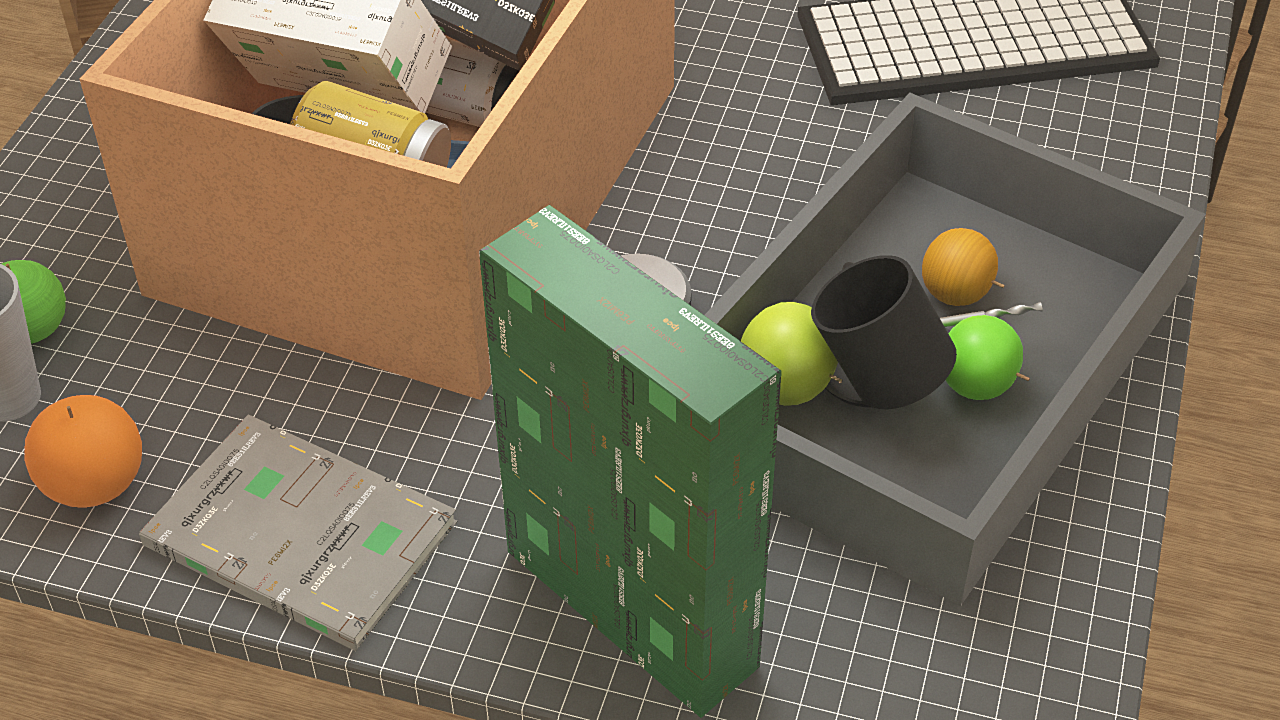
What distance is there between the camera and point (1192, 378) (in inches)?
101.11

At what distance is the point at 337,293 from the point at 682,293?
263mm

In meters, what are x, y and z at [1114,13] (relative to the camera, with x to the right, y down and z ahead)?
(0.434, -0.317, 1.720)

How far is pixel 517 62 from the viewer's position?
5.043ft

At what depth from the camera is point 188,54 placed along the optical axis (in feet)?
4.750

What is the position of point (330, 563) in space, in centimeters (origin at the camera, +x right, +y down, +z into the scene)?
(-21.5, 14.1, 130.6)

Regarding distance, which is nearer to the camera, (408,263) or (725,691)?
(725,691)

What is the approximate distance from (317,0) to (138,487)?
38.7 cm

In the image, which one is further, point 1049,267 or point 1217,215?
point 1217,215

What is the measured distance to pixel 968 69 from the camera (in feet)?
5.459

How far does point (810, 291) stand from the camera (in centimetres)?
149.8

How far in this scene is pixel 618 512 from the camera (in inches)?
45.72

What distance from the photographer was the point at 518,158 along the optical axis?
135.7 centimetres

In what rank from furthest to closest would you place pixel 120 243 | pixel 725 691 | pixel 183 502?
1. pixel 120 243
2. pixel 183 502
3. pixel 725 691

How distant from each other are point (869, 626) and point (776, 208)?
42.0 cm

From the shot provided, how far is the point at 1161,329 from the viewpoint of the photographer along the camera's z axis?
147.2 centimetres

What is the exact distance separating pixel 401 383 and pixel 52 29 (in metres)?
1.927
